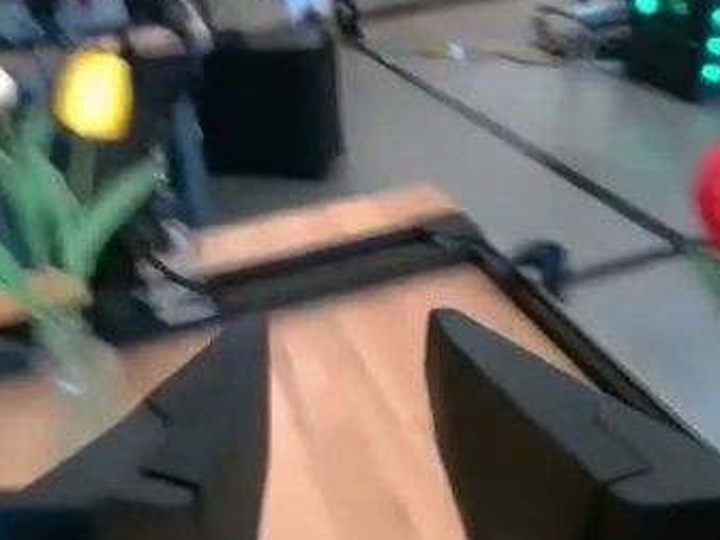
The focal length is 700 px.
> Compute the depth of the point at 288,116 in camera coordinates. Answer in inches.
108.3in
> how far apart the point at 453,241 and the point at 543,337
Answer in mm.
157mm
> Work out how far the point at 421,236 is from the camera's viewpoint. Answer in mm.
779mm
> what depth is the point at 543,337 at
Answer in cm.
65.2cm
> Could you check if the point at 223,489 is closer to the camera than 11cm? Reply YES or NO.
YES
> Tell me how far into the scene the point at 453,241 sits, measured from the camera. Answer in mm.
763mm
